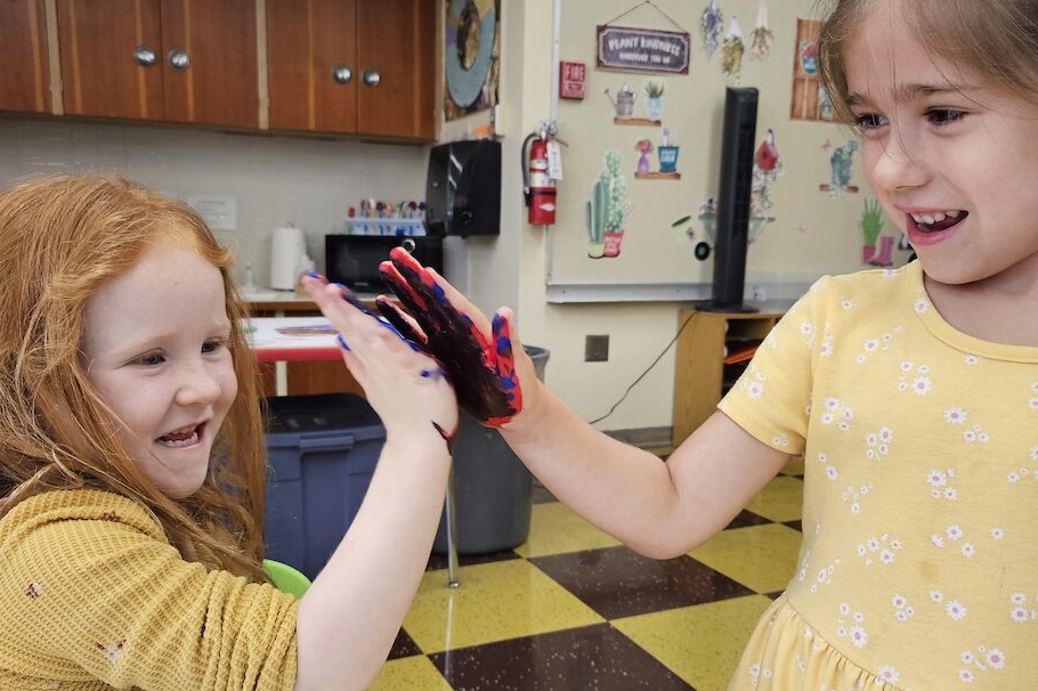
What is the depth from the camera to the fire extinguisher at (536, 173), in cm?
343.9
